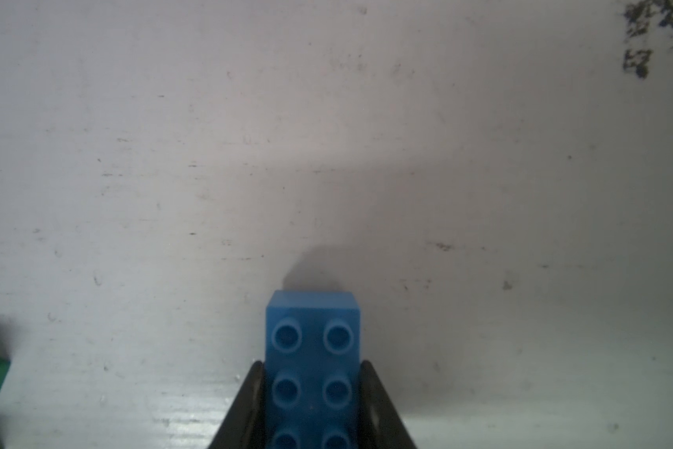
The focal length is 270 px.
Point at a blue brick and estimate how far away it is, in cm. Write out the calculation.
Position in the image: (312, 321)
Edge pixels: (266, 376), (358, 378)
Size in the image = √((358 - 266)² + (378 - 376)²) = 92 px
Actual size ≈ 3.0 cm
Depth = focal length × actual size / size in the image = 270 × 3.0 / 92 = 8.8 cm
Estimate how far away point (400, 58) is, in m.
0.113
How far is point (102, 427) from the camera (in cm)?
10.9
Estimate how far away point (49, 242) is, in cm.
11.2
